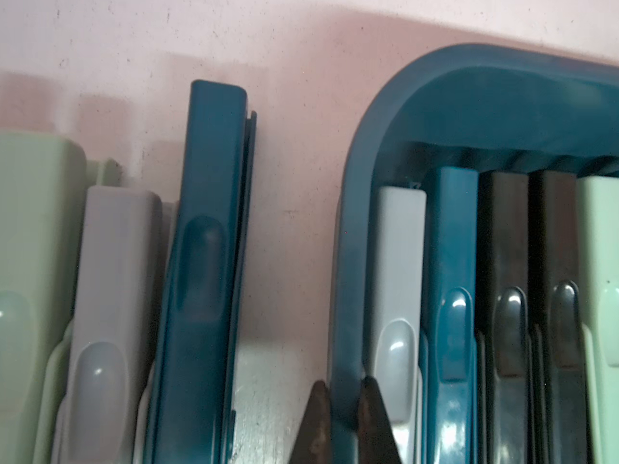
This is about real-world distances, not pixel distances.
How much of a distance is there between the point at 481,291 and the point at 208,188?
122 millimetres

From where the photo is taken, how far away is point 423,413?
0.133 m

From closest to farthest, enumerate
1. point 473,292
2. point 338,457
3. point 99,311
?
point 338,457 → point 99,311 → point 473,292

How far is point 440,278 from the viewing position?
0.441 feet

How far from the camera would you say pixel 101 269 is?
0.110 m

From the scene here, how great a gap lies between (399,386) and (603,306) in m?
0.107

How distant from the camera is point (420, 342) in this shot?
5.33 inches

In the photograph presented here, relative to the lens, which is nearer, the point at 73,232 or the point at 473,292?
the point at 73,232

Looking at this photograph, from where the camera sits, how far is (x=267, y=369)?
0.151m

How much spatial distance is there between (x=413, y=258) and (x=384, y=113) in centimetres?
6.1

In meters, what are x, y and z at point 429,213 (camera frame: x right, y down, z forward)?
(0.053, -0.008, 0.138)

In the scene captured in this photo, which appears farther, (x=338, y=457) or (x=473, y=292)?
(x=473, y=292)

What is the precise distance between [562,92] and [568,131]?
1.11 inches

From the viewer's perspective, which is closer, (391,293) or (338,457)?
(338,457)

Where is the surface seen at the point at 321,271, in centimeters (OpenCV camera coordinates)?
(0.7, 1.8, 15.8)

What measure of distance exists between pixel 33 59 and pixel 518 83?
193 mm

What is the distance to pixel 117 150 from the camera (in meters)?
0.144

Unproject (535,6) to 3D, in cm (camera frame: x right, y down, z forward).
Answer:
(13.9, -13.0, 18.4)

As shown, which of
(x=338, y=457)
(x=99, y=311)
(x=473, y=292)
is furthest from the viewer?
(x=473, y=292)

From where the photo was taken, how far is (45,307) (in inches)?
4.31

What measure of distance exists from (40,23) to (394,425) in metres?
0.213

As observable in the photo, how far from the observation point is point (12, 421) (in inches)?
4.19

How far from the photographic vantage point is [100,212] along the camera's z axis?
111 mm
